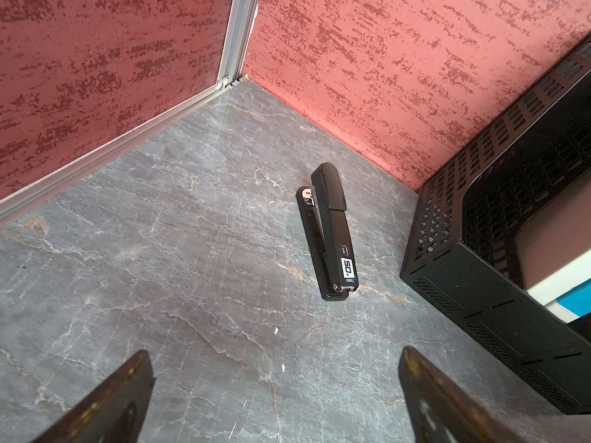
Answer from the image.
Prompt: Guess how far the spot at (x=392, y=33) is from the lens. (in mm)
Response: 400 mm

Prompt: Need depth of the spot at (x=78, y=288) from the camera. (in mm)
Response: 180 mm

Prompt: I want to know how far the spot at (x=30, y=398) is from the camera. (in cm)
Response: 14.1 cm

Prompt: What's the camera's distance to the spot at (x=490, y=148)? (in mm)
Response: 375 mm

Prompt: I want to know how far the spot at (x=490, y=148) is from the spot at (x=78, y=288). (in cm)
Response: 50.5 cm

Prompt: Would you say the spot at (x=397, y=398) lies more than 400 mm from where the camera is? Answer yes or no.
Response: no

